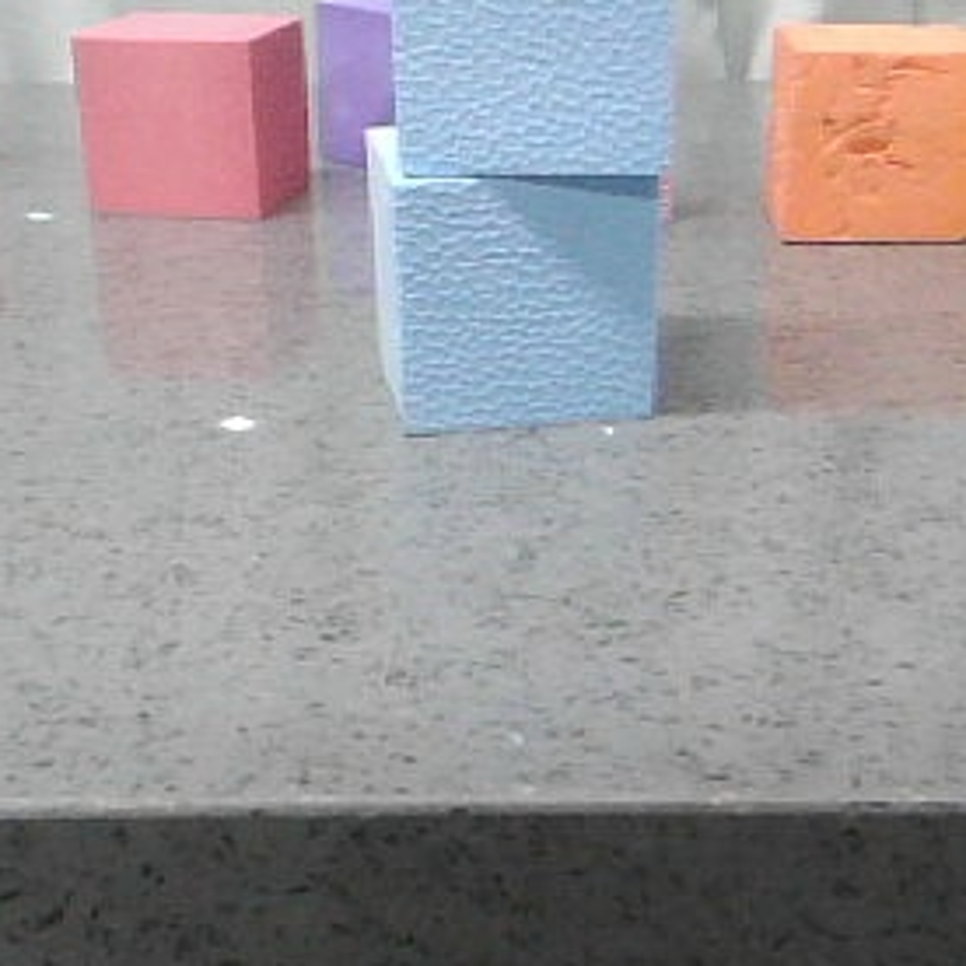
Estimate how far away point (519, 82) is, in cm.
36.3
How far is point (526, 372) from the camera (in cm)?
39.2
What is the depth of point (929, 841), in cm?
25.7
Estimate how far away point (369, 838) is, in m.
0.26
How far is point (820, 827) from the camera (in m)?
0.26
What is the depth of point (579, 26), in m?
0.36
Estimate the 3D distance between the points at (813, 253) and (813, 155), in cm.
3.0
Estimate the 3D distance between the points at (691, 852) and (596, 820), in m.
0.01
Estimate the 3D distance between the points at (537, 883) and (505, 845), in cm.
0.8
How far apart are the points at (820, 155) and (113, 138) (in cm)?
23.4
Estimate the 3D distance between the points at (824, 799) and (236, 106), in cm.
38.9
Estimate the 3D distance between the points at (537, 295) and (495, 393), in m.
0.02
